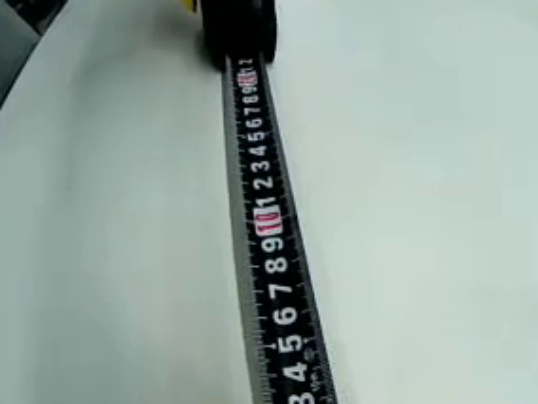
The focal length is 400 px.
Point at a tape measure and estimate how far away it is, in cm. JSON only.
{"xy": [286, 353], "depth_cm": 13.3}
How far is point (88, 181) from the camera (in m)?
0.188
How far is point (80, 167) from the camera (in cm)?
19.3
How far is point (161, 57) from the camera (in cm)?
24.3
